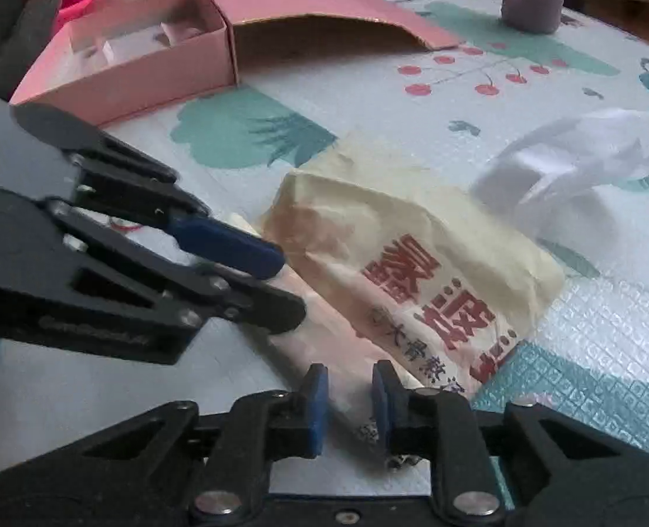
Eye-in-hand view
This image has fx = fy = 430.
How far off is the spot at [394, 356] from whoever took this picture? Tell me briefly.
About 17.9 cm.
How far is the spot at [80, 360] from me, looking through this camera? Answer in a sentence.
That's 19.3 cm.
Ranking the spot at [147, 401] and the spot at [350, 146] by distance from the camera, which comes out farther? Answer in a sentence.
The spot at [350, 146] is the farther one.
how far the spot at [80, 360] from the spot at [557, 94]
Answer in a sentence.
My estimate is 44.0 cm.
